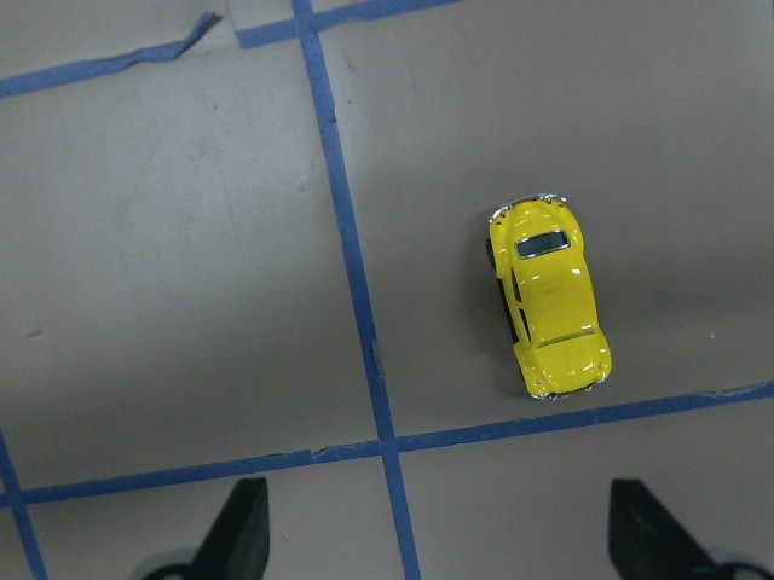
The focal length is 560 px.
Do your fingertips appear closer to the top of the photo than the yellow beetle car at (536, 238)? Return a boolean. False.
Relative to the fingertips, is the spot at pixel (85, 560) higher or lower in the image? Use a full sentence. The spot at pixel (85, 560) is lower in the image.
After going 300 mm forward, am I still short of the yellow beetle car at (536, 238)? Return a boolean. False
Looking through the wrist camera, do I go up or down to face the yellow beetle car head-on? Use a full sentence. Seen from the hand camera, aiming at the yellow beetle car calls for a shift up.
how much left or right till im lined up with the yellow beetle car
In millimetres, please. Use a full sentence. Centering the tool tip on the yellow beetle car calls for a sideways translation of 59 mm to the right.
